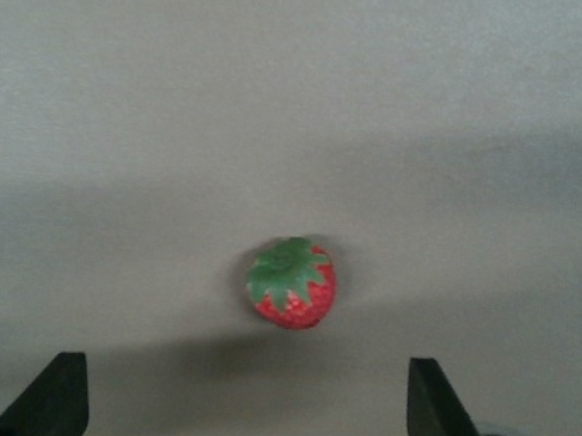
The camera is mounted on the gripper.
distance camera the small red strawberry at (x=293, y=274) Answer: around 18.9 centimeters
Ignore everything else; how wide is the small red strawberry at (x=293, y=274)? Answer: around 3.1 centimeters
